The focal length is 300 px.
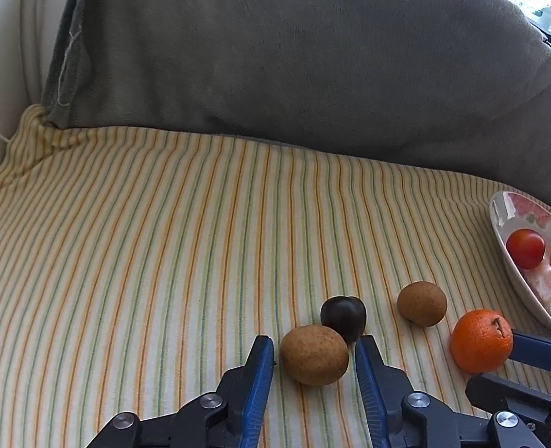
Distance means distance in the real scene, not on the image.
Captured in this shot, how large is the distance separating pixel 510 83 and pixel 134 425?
328mm

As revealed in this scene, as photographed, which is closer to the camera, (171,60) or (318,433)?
(318,433)

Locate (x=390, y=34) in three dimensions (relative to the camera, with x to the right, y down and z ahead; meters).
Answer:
(0.074, -0.138, 0.171)

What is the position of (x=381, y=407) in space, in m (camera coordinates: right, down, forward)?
(0.029, 0.050, 0.068)

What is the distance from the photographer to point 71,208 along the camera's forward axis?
0.554 feet

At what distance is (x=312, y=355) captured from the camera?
108mm

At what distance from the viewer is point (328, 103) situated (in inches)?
8.61

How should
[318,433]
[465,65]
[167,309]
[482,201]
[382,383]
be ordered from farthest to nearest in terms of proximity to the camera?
[482,201] > [465,65] > [167,309] > [318,433] > [382,383]

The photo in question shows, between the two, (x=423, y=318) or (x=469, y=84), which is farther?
(x=469, y=84)

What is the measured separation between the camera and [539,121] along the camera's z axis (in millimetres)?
210

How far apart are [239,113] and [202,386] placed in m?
0.20

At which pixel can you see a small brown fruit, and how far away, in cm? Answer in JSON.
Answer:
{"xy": [315, 355], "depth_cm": 10.8}

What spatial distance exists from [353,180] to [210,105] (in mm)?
129

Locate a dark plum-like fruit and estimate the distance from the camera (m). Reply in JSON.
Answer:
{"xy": [343, 317], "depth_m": 0.127}

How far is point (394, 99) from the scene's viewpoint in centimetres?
21.1

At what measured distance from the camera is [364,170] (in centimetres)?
22.9

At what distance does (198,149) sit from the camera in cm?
21.6

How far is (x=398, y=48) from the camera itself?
0.18 metres

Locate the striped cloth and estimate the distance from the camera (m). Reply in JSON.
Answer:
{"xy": [136, 246], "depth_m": 0.156}

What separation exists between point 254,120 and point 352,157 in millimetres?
86
